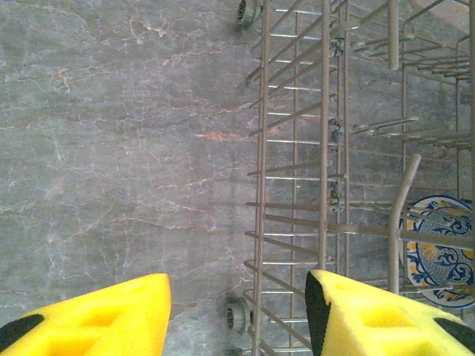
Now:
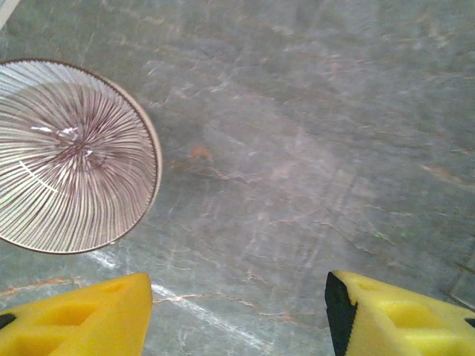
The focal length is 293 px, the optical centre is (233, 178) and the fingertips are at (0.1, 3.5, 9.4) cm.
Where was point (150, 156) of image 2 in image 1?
out of view
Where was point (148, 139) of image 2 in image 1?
out of view
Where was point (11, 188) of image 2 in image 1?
out of view
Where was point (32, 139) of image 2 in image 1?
out of view
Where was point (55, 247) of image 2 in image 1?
out of view
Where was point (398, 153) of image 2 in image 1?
[167, 131]
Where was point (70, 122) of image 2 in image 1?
out of view
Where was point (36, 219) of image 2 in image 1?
out of view
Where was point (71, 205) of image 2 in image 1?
out of view
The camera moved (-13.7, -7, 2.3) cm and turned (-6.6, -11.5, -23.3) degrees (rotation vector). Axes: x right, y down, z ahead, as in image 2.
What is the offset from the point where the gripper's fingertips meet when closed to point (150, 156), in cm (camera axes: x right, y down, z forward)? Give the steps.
Same point in image 1: out of view, so can't triangulate
Depth by eye ≈ 19.2 cm
Right of the camera = (x - centre x) * depth / focal length = (150 - 233) * 19.2 / 293 = -5.4 cm
Down from the camera = (y - centre y) * depth / focal length = (156 - 178) * 19.2 / 293 = -1.4 cm
Offset = (right, down, depth) - fingertips = (-5.4, -1.4, 19.2) - (0.1, 3.5, 9.4) = (-5.5, -4.9, 9.8) cm
Is that point where the fingertips would close? no
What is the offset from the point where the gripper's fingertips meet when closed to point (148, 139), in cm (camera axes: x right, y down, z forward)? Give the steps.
Same point in image 1: out of view, so can't triangulate
Depth by eye ≈ 19.4 cm
Right of the camera = (x - centre x) * depth / focal length = (148 - 233) * 19.4 / 293 = -5.6 cm
Down from the camera = (y - centre y) * depth / focal length = (139 - 178) * 19.4 / 293 = -2.6 cm
Offset = (right, down, depth) - fingertips = (-5.6, -2.6, 19.4) - (0.1, 3.5, 9.4) = (-5.7, -6.1, 10.0) cm
Is that point where the fingertips would close? no
